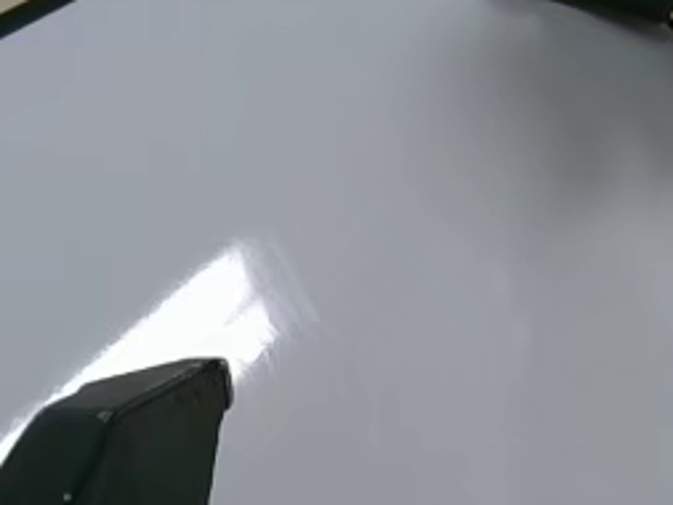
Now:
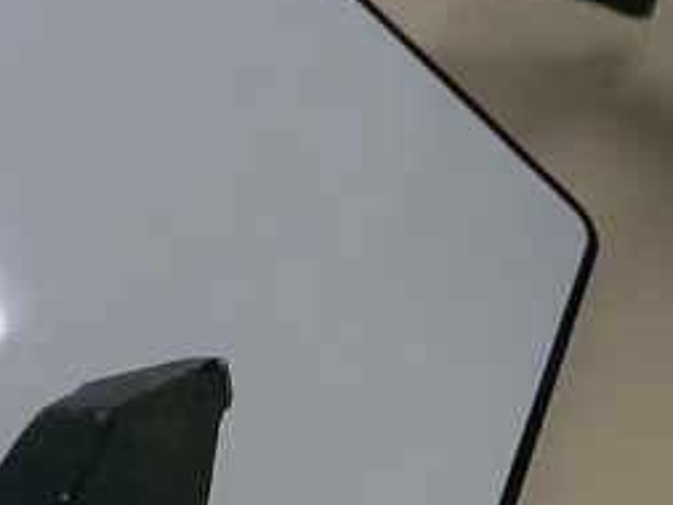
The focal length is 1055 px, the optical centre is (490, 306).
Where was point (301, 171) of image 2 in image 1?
[605, 151]
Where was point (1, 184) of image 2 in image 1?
[387, 149]
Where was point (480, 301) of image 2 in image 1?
out of view
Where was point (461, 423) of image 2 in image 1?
out of view
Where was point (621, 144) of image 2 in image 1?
out of view
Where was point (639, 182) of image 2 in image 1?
out of view
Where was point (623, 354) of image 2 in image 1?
out of view
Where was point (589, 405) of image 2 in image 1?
out of view
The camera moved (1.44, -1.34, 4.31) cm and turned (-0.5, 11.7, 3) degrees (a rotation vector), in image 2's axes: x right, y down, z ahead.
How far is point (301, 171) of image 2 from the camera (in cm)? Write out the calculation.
In image 1: (605, 151)
Lens distortion: small
Corrected for the turn = (605, 151) rotated by (0.5, -11.7, -3) degrees = (380, 141)
Disparity in x = 380 − 301 = 79 px
Pixels from centre = 380 − 490 = -110 px
Depth = (focal length × move right − pixels from centre × move ahead) / disparity = (1055 × 1.44 − (-110) × 4.31) / 79 = (1519.2 − (-474.1)) / 79 = 1993.3 / 79 = 25.2 cm
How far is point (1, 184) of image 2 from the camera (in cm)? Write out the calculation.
In image 1: (387, 149)
Lens distortion: small
Corrected for the turn = (387, 149) rotated by (0.5, -11.7, -3) degrees = (153, 144)
Disparity in x = 153 − 1 = 152 px
Pixels from centre = 153 − 490 = -337 px
Depth = (focal length × move right − pixels from centre × move ahead) / disparity = (1055 × 1.44 − (-337) × 4.31) / 152 = (1519.2 − (-1452.47)) / 152 = 2971.67 / 152 = 19.6 cm
